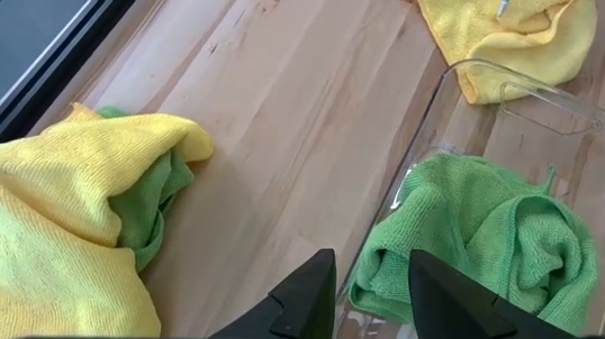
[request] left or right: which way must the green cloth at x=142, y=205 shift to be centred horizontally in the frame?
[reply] Right.
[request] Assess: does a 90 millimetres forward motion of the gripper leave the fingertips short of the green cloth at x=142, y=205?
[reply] Yes.
